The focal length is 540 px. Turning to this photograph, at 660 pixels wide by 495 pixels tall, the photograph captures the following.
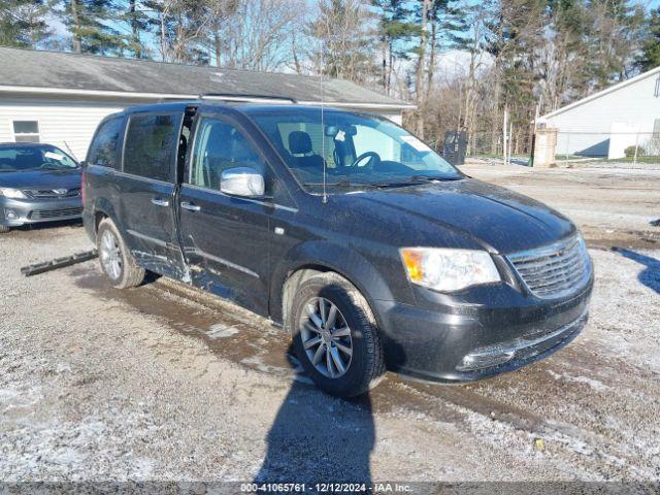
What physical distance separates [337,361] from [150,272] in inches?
152

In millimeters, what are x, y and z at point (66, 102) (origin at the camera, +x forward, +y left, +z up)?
(16844, 8270, 4548)

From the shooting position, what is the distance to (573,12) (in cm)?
4412

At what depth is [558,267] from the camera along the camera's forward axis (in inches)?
131

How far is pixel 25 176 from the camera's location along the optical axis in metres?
9.48

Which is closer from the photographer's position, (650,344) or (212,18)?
(650,344)

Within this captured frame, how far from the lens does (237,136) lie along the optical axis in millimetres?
4211

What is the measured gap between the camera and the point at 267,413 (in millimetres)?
3408

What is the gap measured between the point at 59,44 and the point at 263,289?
39.4 m

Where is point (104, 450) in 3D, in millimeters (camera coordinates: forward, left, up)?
(3047, 1279, -1151)

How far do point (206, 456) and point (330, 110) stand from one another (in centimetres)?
309

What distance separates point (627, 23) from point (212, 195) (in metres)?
54.3

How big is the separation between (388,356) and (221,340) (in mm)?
1856

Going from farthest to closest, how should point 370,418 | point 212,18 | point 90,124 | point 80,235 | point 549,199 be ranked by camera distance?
point 212,18 → point 90,124 → point 549,199 → point 80,235 → point 370,418

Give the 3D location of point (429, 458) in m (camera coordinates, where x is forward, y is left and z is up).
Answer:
(2.93, -0.54, -1.15)

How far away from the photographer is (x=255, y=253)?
397cm

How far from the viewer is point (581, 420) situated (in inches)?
128

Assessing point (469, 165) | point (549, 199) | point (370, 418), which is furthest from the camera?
point (469, 165)

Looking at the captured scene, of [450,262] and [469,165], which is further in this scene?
[469,165]

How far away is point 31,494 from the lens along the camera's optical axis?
267 cm

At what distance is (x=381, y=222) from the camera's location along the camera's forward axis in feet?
10.7

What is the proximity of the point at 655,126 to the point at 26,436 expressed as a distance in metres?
40.1

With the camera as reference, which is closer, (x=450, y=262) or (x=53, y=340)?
(x=450, y=262)
